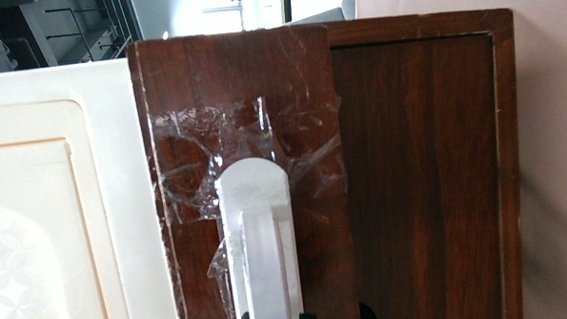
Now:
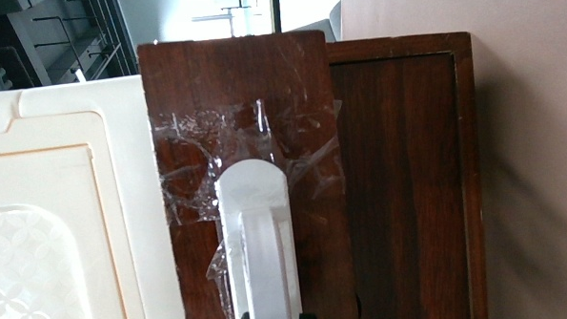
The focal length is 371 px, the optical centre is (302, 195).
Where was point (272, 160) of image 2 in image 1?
[273, 159]
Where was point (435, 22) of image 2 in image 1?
[467, 0]
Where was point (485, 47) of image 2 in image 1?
[532, 25]
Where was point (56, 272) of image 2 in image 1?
[32, 284]
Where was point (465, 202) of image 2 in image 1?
[500, 207]
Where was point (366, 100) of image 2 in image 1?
[388, 89]
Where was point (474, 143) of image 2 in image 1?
[513, 140]
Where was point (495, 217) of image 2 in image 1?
[536, 226]
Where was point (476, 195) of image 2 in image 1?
[514, 200]
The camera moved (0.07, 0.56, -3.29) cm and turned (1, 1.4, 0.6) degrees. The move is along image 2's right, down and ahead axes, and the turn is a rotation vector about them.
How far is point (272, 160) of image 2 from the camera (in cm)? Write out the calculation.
In image 1: (273, 159)
Lens distortion: small
Corrected for the turn = (273, 159) rotated by (-1, -1.4, -0.6) degrees = (264, 166)
Parallax in x = 264 - 272 = -8 px, too small to triangulate
Depth by eye ≈ 16.6 cm
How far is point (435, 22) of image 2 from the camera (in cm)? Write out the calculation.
In image 1: (467, 0)
Lens distortion: small
Corrected for the turn = (467, 0) rotated by (-1, -1.4, -0.6) degrees = (453, 9)
Parallax in x = 453 - 435 = 18 px
Pixels from centre = 453 - 302 = 151 px
Depth = (focal length · move right - pixels from centre · move ahead) / parallax = (371 · 0.07 - 151 · (-3.29)) / 18 = (25.97 - (-496.79)) / 18 = 522.76 / 18 = 29.0 cm
